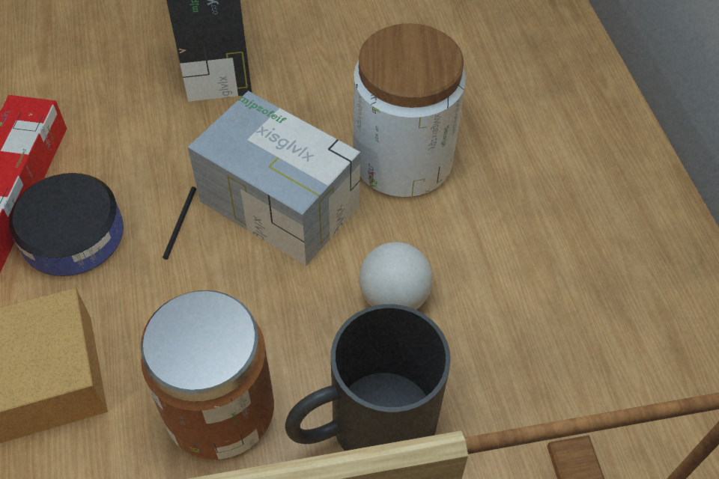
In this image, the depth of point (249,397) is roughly 55.3 centimeters.
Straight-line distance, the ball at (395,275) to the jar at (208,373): 17.2 centimeters.
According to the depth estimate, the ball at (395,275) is 63.7 centimeters from the camera.
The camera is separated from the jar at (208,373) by 52.8 centimeters.
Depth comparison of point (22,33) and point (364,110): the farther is point (22,33).
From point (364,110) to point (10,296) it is 31.8 centimeters.
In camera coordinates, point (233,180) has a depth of 67.5 centimeters.
